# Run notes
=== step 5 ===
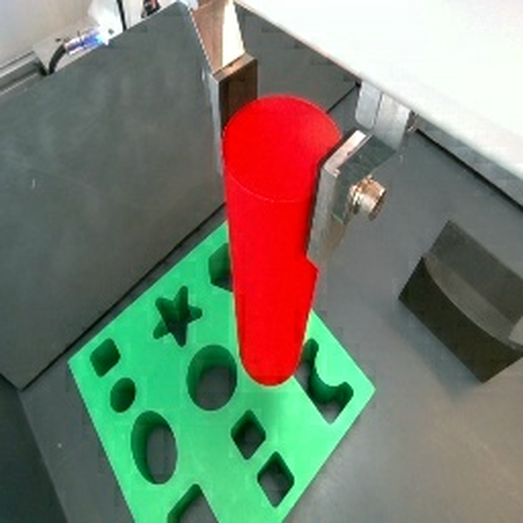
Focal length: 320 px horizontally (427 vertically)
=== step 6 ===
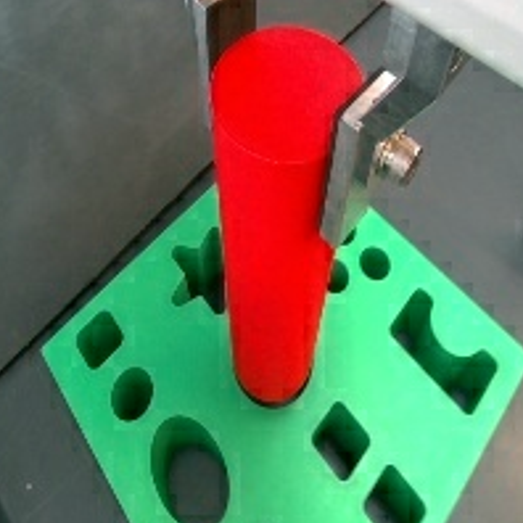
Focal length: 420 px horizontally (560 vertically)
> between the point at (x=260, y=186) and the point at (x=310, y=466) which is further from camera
the point at (x=310, y=466)
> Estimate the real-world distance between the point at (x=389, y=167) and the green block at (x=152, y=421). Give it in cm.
19.8 cm
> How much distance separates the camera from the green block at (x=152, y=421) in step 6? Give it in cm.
25.8 cm
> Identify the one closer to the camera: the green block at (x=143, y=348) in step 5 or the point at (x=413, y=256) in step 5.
the green block at (x=143, y=348) in step 5
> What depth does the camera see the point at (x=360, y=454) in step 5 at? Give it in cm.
34.9 cm
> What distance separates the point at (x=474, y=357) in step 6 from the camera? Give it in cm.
27.9 cm
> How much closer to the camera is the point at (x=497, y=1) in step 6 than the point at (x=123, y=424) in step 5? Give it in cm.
25.0 cm
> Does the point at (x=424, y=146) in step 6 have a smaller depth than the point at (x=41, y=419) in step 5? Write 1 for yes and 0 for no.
0
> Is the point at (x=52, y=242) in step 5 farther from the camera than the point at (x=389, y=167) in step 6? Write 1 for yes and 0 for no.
1
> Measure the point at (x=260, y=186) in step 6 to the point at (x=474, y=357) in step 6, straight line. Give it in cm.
21.6 cm
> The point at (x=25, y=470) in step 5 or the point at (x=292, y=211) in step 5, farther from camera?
the point at (x=25, y=470) in step 5
